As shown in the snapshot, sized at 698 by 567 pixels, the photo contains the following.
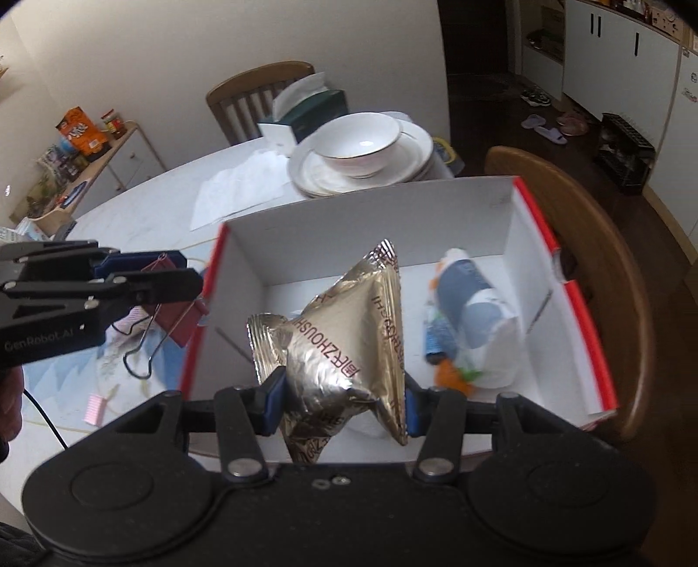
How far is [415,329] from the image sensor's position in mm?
307

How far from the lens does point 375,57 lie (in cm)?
97.6

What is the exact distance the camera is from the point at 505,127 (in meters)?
1.73

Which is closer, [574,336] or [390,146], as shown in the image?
[574,336]

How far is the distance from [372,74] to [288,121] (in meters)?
0.84

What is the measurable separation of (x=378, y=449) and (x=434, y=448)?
0.695 feet

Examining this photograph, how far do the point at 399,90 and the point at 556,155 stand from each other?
113.5 centimetres

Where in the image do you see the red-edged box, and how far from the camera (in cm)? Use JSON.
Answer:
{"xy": [584, 323], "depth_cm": 16.5}

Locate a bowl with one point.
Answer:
(362, 148)

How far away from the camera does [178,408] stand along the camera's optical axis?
0.256 ft

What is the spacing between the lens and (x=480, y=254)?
32.8 centimetres

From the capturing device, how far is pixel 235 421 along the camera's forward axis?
0.241ft

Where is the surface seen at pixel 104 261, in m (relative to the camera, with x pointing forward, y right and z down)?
(0.152, -0.138, -0.022)

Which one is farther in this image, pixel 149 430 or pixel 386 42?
pixel 386 42

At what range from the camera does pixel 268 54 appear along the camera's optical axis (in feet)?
3.07

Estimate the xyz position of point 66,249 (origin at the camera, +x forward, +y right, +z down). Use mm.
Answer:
(148, -173, -30)

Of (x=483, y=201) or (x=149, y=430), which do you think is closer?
(x=149, y=430)

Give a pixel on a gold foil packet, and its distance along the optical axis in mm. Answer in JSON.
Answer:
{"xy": [344, 339], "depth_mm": 126}

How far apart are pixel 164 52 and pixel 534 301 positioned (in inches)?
54.85

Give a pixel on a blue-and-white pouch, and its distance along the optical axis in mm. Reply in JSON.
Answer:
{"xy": [475, 313], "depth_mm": 202}

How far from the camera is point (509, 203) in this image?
0.27m
